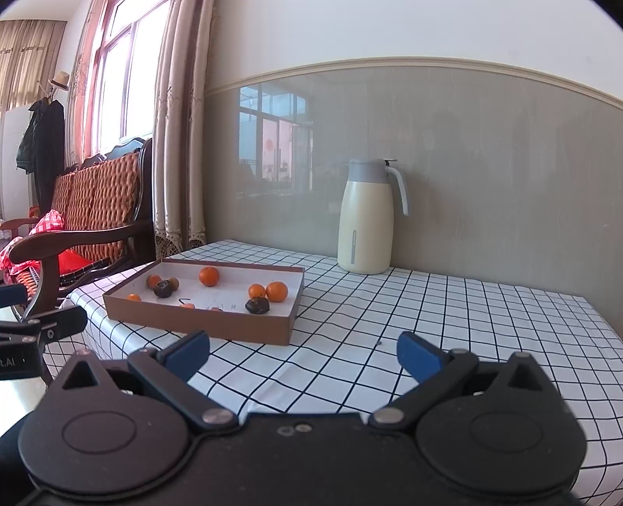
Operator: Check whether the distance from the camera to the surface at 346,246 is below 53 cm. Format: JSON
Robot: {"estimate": false}
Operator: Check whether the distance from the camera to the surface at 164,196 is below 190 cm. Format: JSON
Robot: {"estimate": true}
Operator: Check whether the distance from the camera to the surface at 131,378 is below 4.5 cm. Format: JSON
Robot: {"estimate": false}
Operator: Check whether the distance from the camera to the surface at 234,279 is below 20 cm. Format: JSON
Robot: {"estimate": false}
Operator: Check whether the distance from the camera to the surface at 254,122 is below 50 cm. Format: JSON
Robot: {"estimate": false}
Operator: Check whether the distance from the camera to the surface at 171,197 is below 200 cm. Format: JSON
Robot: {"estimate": true}
